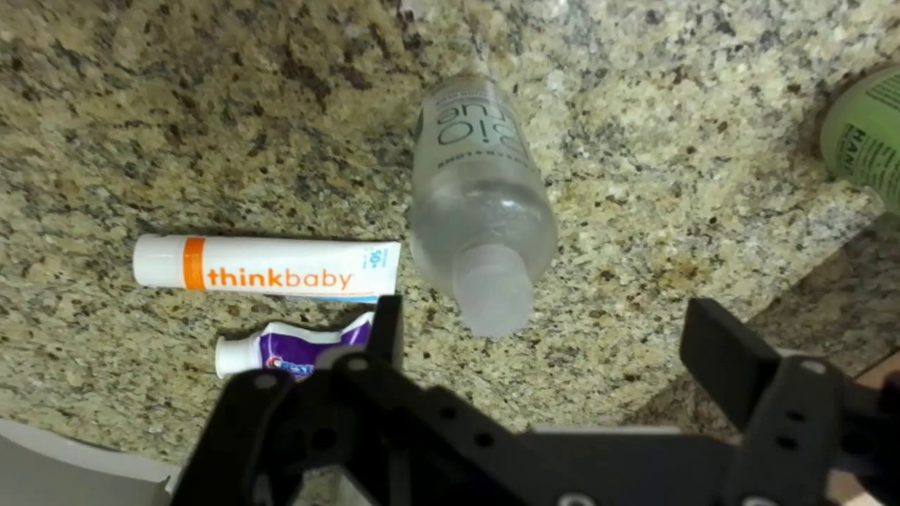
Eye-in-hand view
Input: Is it left or right that the white-orange tube at <268, 271> needs to move in order to be horizontally centred in the image?
Output: right
Input: The white-orange tube at <268, 271> remains still. In the picture, must the purple tube at <291, 349> travel down or up to get to it?
Output: up
Input: In the robot's view, is the white-orange tube at <268, 271> narrower than 2 cm? Return a boolean.
Output: false
Input: Which direction must the purple tube at <291, 349> be moved, horizontally, to be centred in the photograph?
Output: right
